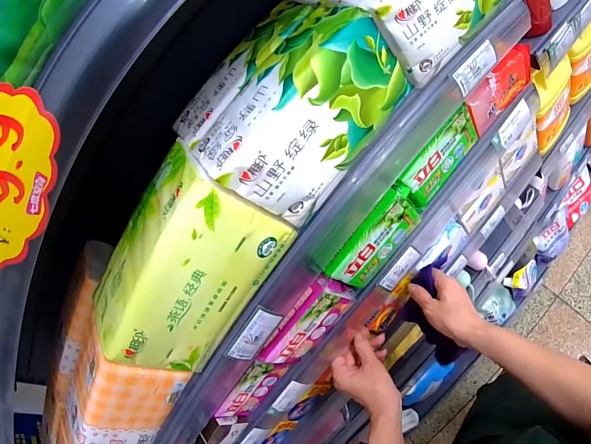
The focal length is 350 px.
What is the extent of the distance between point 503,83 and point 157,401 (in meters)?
0.50

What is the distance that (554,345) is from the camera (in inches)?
38.12

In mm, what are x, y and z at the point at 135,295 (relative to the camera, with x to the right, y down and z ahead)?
(-118, 48, 230)

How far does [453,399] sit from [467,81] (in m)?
1.26

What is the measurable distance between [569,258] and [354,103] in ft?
4.22

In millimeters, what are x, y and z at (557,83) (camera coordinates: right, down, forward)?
(413, -251, 429)

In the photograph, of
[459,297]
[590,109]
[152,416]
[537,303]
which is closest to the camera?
[152,416]

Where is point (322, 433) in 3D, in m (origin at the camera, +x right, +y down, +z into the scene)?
(0.039, 0.463, 0.674)

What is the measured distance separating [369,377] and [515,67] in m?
0.42

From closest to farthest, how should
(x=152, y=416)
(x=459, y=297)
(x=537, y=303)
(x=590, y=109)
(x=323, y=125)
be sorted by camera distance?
(x=323, y=125) → (x=152, y=416) → (x=459, y=297) → (x=590, y=109) → (x=537, y=303)

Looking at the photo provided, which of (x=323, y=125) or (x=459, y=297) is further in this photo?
(x=459, y=297)

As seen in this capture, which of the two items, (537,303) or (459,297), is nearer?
(459,297)

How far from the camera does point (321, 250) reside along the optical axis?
308 mm

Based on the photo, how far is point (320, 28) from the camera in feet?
0.72

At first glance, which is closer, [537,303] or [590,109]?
[590,109]

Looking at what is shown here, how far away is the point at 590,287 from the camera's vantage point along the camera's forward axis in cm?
95.1

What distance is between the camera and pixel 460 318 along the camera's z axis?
36.7cm

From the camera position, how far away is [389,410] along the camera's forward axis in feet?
1.23

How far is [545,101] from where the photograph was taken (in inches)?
17.08

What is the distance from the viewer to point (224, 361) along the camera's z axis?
31.8cm

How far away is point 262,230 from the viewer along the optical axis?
0.26 meters

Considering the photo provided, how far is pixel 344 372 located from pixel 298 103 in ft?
1.12

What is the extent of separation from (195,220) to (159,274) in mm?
47
